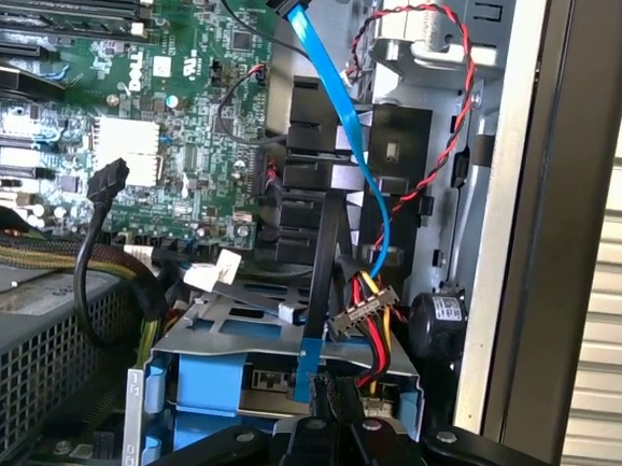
red-yellow-black power plug in frame: yes
farther from camera (point [621, 276] vs point [212, 45]): point [621, 276]
the case wall near [526, 207] depth: 153 mm
point [20, 47] or point [237, 307] farther away: point [20, 47]
